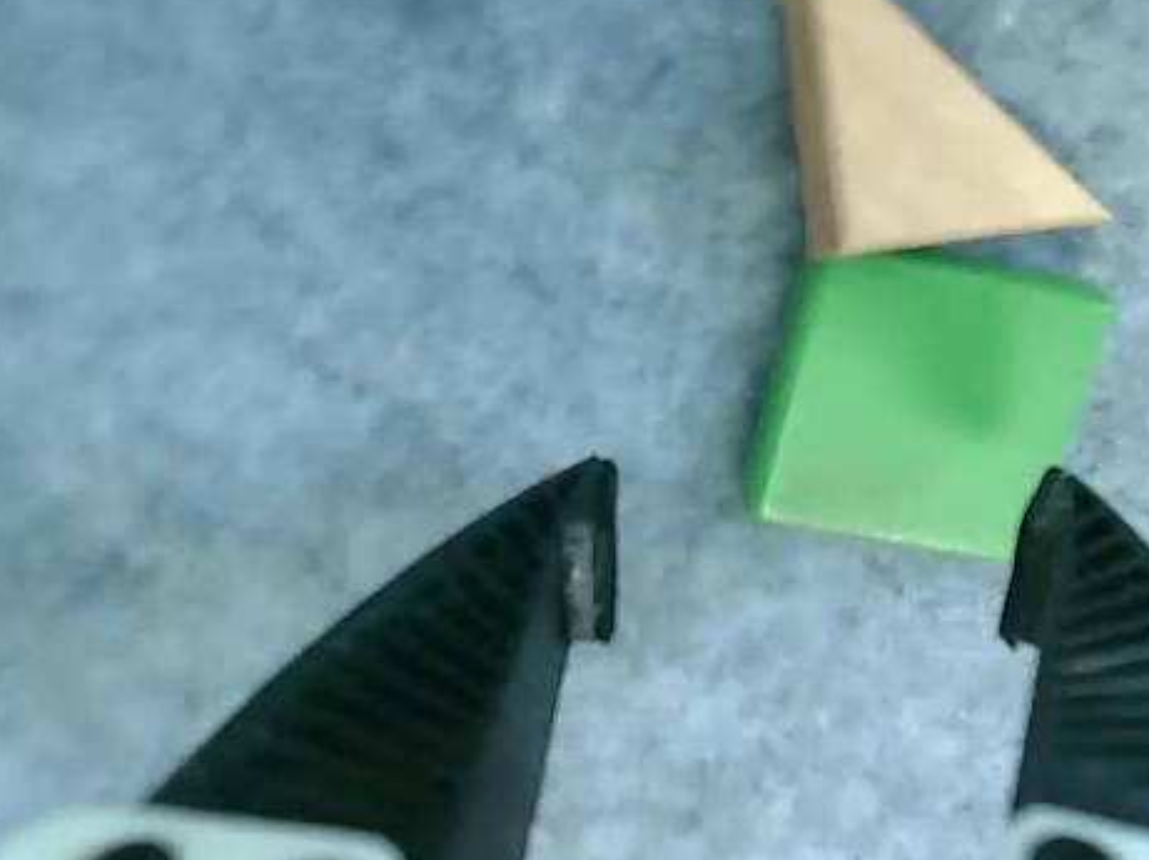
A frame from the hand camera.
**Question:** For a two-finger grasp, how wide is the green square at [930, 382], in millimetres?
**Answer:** approx. 35 millimetres

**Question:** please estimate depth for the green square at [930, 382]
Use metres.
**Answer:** approx. 0.129 metres

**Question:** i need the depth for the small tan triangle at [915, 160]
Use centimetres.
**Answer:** approx. 12.1 centimetres

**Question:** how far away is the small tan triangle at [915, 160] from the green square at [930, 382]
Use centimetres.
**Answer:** approx. 2.6 centimetres

